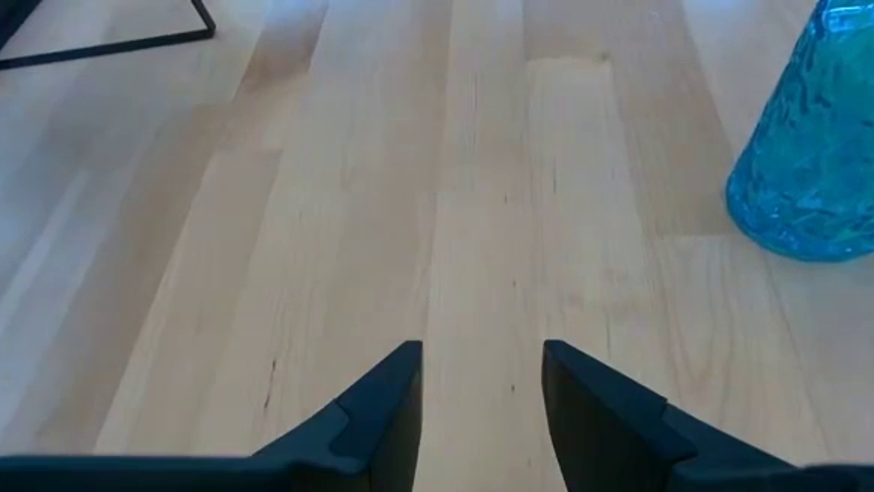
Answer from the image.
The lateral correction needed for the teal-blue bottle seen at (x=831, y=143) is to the right.
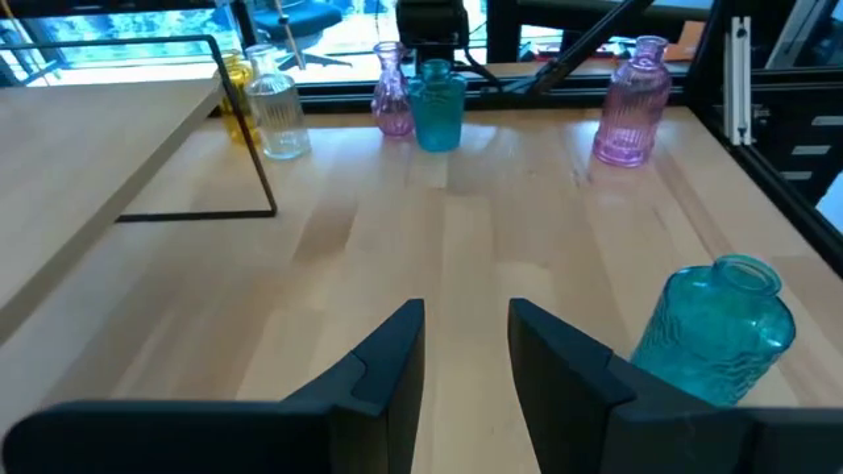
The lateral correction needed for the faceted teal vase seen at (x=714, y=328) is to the right.
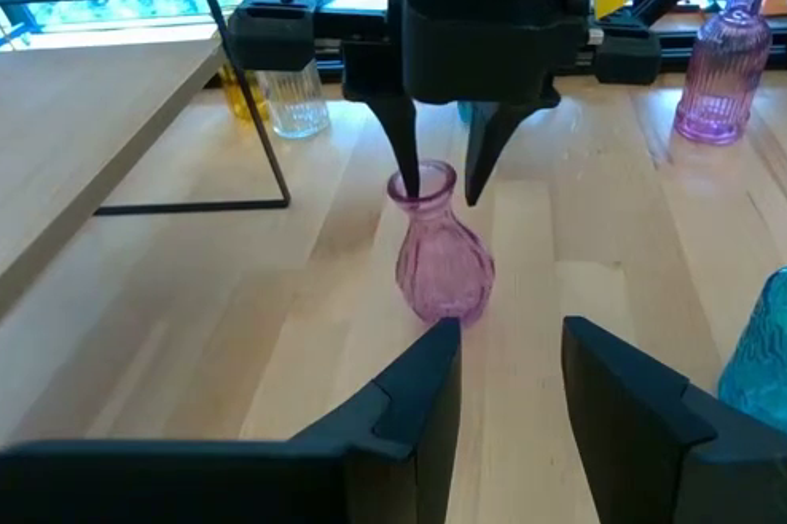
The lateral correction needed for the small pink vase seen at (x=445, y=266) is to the left.
